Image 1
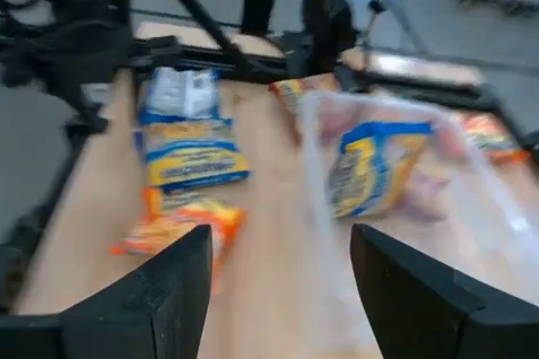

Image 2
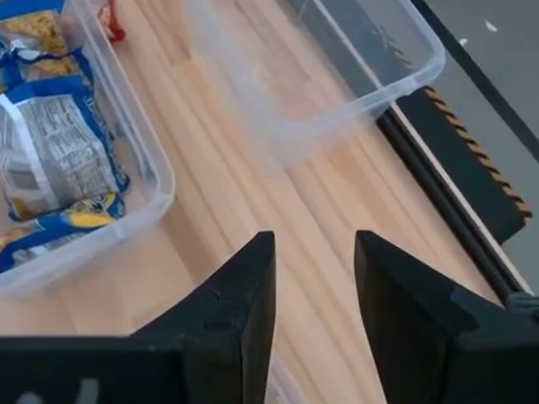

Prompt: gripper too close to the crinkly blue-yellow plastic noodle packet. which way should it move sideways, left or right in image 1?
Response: Left

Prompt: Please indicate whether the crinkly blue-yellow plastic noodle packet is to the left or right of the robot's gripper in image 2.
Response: Left

